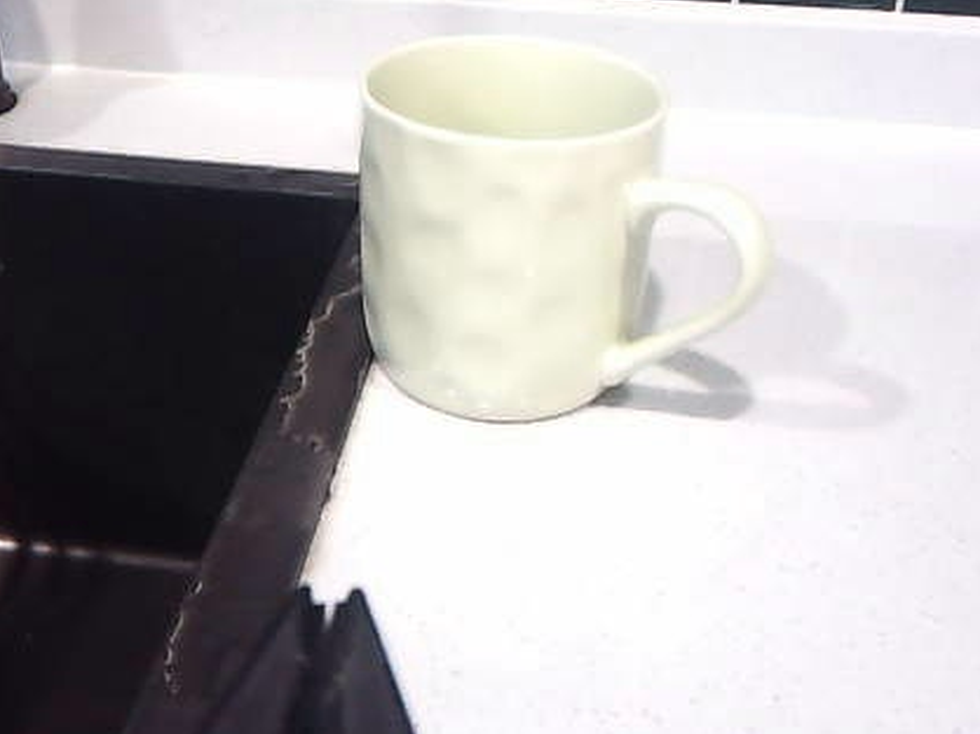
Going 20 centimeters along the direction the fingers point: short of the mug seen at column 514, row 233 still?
no

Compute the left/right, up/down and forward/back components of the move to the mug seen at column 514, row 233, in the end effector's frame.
Move the gripper 2.5 centimeters right, 6.7 centimeters down and 17.3 centimeters forward.

